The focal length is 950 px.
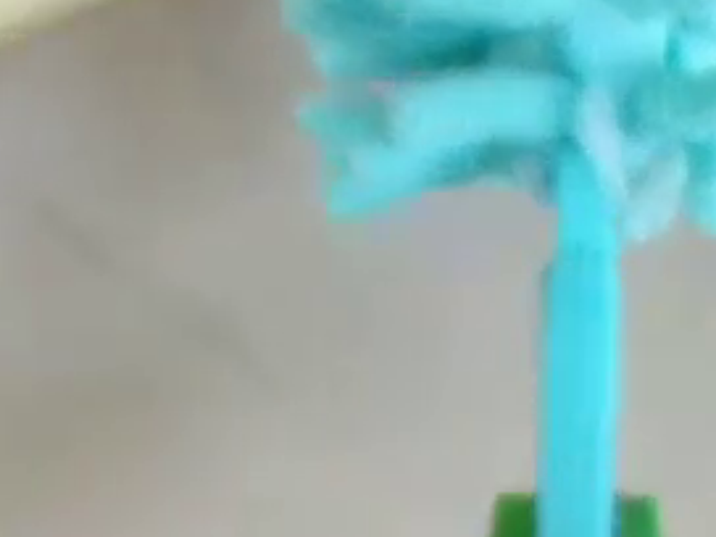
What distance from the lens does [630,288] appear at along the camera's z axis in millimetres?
389

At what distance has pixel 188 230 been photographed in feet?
1.096

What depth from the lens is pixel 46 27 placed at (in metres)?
0.309

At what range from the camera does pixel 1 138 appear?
0.310 m

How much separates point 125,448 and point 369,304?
10.6cm

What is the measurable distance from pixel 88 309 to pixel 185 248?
0.133ft

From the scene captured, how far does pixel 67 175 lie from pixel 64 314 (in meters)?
0.048

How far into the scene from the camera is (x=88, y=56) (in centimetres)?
31.5

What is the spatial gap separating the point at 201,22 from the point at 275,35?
0.027 m

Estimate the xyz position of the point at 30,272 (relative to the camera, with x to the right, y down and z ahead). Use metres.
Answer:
(-0.114, 0.001, 0.320)

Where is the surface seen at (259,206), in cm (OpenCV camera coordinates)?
(-3.6, -2.2, 34.0)

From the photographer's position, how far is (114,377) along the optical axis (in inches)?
13.12

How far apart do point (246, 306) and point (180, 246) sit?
33 mm

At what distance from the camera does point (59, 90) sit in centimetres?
31.3

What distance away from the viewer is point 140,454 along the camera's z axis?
340mm

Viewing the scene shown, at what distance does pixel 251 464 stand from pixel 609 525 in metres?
0.255

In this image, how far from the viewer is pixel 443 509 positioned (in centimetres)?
37.9

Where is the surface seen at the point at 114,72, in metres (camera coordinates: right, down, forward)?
(-0.085, -0.067, 0.318)
